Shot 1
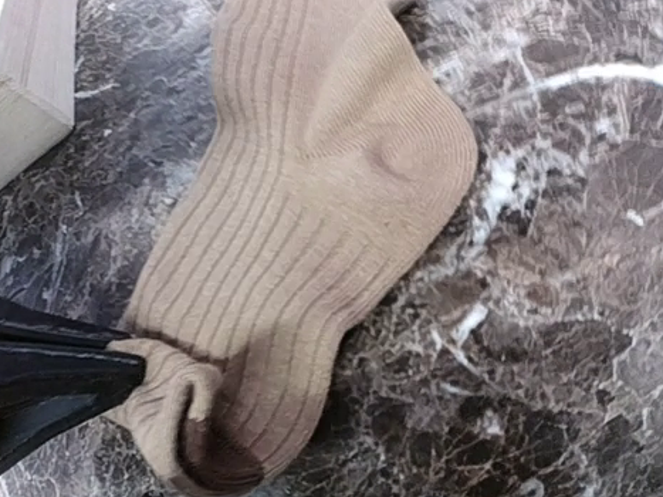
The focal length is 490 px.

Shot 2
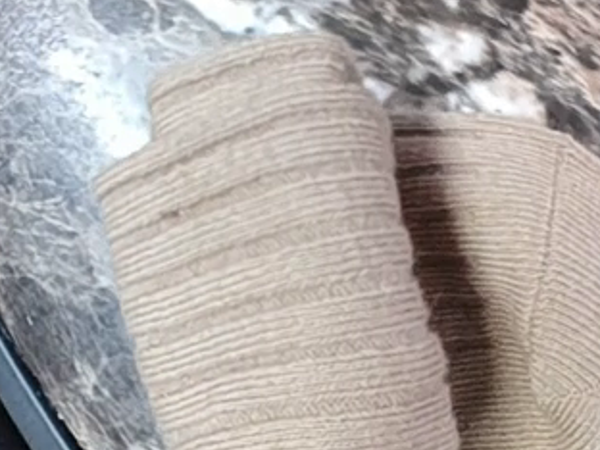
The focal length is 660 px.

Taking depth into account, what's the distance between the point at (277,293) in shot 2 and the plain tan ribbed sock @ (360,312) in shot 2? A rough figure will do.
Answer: 0.01 metres
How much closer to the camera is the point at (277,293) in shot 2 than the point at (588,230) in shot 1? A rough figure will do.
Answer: 0.04 metres
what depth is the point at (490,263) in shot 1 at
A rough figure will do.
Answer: 0.12 metres
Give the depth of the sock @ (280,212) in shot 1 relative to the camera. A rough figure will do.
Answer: 0.14 metres
